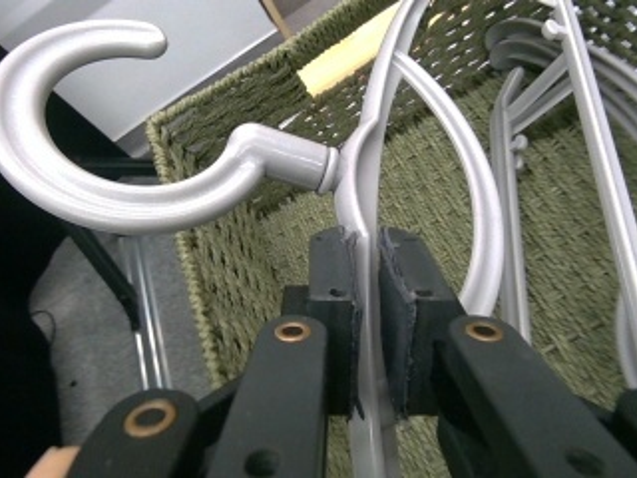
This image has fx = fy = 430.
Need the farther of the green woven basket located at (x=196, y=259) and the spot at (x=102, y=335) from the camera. The spot at (x=102, y=335)
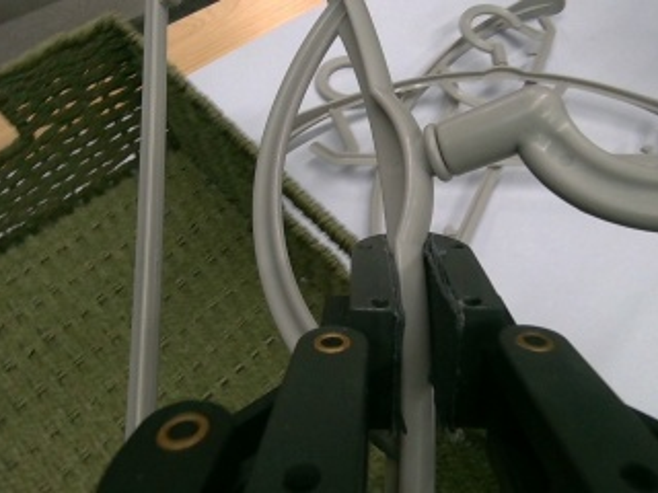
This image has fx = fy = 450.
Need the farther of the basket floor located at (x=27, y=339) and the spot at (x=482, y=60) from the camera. The spot at (x=482, y=60)
